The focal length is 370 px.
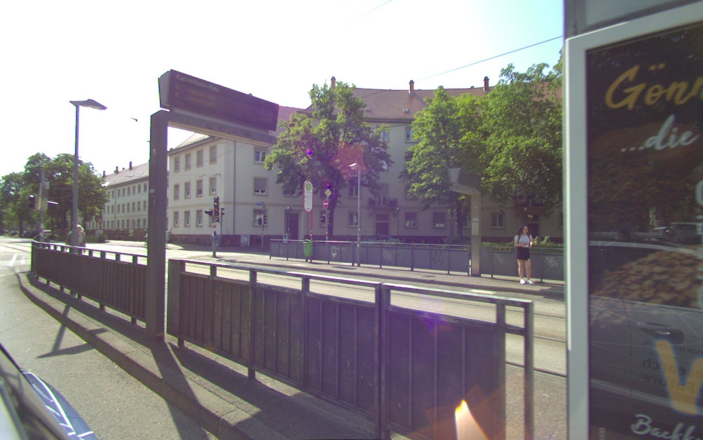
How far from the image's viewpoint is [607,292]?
7.80m

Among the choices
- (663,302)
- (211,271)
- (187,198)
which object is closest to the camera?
(663,302)

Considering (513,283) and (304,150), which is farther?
(304,150)

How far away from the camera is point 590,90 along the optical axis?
152 centimetres

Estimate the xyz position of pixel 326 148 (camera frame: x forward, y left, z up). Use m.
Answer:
(30.63, 1.61, 5.72)

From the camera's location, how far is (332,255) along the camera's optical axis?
15930mm

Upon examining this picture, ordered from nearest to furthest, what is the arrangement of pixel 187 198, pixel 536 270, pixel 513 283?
pixel 513 283, pixel 536 270, pixel 187 198

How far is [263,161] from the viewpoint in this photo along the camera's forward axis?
35.7 metres

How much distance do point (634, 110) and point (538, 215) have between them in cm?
4024

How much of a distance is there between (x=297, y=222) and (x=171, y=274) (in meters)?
25.4

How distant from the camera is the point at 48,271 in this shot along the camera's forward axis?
8612mm

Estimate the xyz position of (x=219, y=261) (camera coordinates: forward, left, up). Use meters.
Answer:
(17.85, 6.20, -2.01)

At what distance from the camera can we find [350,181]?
34809 mm

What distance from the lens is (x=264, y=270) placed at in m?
13.7

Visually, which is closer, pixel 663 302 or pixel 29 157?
pixel 663 302

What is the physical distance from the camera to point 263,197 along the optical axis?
35897mm

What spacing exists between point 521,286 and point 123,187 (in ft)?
254

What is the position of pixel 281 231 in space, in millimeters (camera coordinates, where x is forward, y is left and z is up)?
(36487, 6431, -1209)

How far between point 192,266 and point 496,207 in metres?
31.9

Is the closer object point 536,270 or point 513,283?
point 513,283

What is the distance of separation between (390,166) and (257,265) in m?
26.2

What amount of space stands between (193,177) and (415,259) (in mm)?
31523

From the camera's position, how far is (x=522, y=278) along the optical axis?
1021 cm
